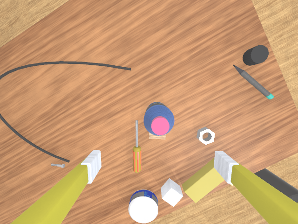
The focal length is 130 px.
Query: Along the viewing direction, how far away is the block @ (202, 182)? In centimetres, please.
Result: 35.6 cm.
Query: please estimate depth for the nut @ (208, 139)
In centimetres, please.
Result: 35.9 cm.
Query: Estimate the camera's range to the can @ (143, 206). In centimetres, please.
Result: 36.5 cm.
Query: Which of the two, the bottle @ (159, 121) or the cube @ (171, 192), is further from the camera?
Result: The cube.
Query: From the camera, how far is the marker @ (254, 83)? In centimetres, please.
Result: 33.3 cm.
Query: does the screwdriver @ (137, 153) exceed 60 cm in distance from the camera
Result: No.
